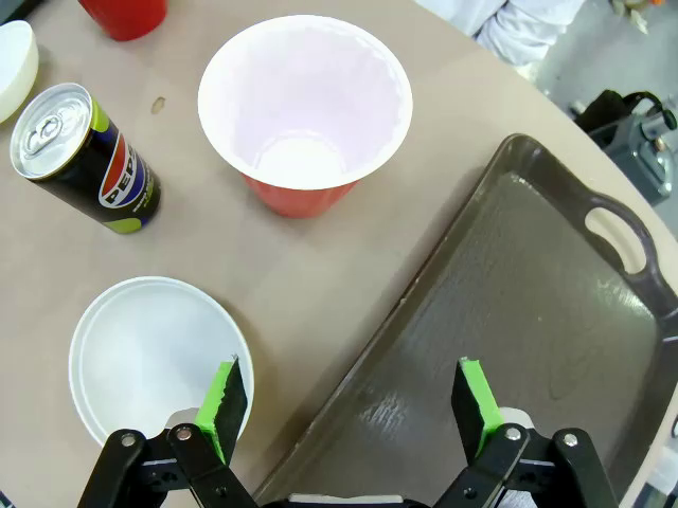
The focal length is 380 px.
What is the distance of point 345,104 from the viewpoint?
0.214 meters

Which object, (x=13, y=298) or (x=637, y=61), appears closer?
(x=13, y=298)

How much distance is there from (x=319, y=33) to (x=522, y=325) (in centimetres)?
23.6

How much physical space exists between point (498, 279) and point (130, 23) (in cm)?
36.1

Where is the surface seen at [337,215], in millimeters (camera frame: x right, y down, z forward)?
(-2, -32, 260)

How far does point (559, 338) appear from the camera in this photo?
26.3 centimetres

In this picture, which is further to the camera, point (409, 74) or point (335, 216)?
point (409, 74)

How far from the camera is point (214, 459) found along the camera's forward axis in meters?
0.082

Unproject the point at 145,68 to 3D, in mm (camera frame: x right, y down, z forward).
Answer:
(-162, -162, 263)

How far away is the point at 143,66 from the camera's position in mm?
263

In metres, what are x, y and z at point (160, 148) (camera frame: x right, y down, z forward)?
(-0.132, -0.084, 0.253)

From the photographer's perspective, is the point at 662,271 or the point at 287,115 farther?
the point at 662,271

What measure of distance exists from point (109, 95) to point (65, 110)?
0.150 m

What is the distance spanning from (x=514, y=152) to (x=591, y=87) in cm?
155.3

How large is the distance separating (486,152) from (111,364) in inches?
12.25

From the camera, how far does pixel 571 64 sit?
4.077ft

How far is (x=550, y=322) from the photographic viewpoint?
26.4 cm

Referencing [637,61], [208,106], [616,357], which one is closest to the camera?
[208,106]

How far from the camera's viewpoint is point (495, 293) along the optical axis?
262 mm

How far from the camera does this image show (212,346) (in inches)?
9.18

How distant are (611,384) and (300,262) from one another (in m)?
0.284

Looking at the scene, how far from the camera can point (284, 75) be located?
0.194 metres

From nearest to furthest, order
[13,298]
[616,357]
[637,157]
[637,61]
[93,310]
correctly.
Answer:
1. [93,310]
2. [13,298]
3. [616,357]
4. [637,157]
5. [637,61]
